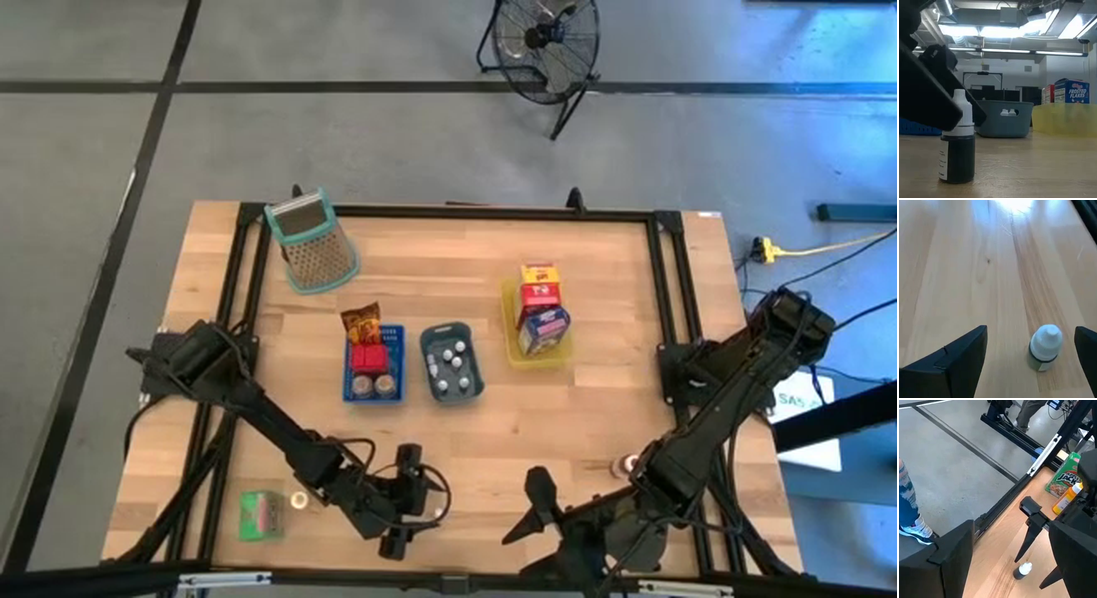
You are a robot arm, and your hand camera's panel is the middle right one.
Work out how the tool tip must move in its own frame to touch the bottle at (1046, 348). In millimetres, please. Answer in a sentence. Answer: The hand-frame displacement from the fingertips to the bottle at (1046, 348) is 7 millimetres to the right, 1 millimetre down and 14 millimetres back.
